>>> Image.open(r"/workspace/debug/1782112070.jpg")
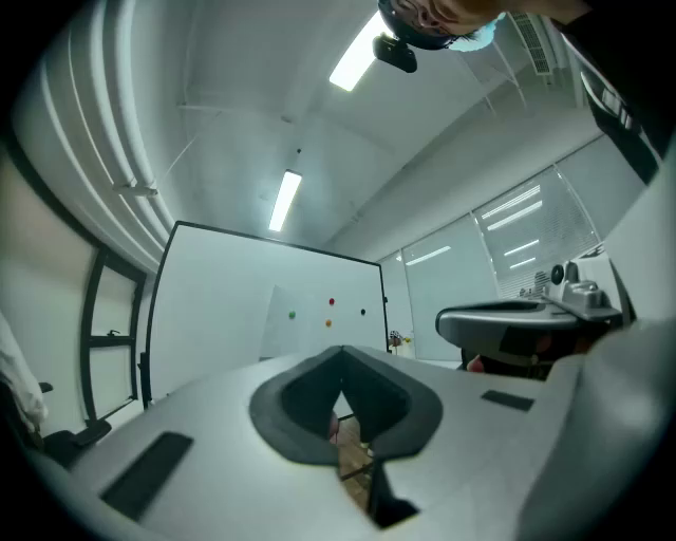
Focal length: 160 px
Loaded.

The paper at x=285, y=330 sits 0.7 meters from the camera.
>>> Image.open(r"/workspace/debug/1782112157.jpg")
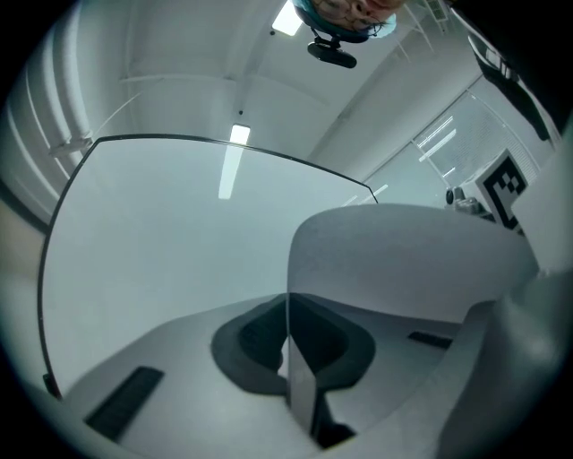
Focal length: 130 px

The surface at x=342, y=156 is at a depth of 2.2 meters.
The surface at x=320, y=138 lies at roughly 2.3 meters from the camera.
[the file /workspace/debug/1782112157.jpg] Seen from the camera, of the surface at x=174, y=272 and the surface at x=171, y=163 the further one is the surface at x=171, y=163.
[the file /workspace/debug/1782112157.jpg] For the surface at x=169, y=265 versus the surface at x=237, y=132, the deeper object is the surface at x=237, y=132.
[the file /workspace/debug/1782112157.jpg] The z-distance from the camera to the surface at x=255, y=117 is 1.7 meters.
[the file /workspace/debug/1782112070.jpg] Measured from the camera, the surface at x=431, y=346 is 1.7 meters away.
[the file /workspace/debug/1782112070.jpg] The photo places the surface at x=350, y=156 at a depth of 2.1 meters.
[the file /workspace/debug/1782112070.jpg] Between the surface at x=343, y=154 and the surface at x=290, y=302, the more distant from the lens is the surface at x=343, y=154.
